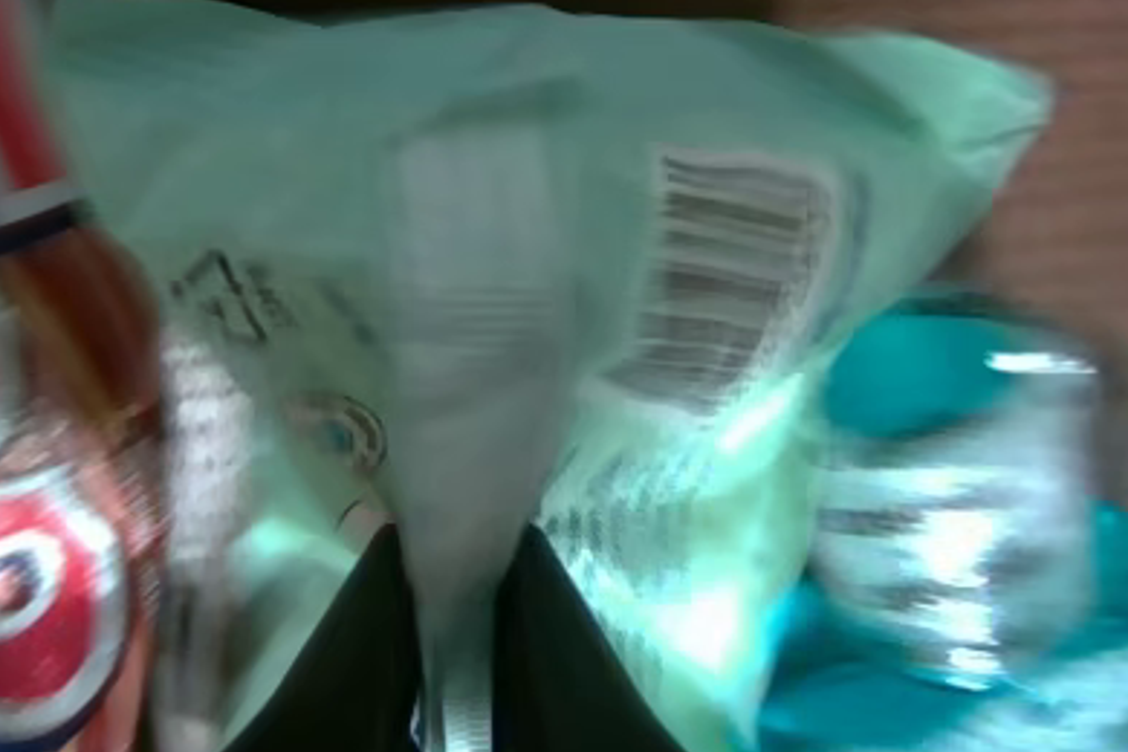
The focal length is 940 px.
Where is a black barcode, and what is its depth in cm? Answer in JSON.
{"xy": [741, 212], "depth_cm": 8.9}
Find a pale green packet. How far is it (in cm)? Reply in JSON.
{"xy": [779, 160], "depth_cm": 8.9}
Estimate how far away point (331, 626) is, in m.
0.071
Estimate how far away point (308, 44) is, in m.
0.084
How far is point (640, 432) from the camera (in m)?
0.094
